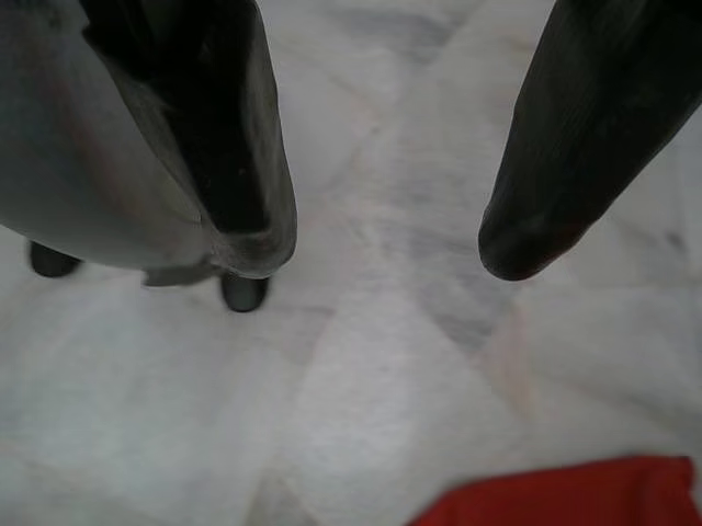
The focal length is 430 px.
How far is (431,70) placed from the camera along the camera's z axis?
65.3 centimetres

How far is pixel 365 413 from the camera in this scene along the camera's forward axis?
0.578 metres

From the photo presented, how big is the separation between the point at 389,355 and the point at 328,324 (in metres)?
0.094

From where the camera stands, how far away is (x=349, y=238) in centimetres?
60.7

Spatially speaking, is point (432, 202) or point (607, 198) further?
point (432, 202)

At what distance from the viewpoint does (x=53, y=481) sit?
0.540 meters

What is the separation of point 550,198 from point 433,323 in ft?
1.779

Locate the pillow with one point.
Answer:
(570,495)

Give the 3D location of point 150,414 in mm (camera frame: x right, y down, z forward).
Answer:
(-265, 190, 559)

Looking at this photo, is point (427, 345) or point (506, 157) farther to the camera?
point (427, 345)

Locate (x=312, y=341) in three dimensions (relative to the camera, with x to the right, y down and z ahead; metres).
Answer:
(-0.057, 0.098, 0.586)

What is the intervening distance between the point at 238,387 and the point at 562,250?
55.2 centimetres

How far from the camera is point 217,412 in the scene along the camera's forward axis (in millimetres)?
566

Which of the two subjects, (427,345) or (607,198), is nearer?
(607,198)

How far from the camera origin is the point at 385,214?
614 millimetres

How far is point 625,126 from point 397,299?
0.547 m

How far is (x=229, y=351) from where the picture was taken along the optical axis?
577mm

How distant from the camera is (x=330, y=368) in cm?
58.3
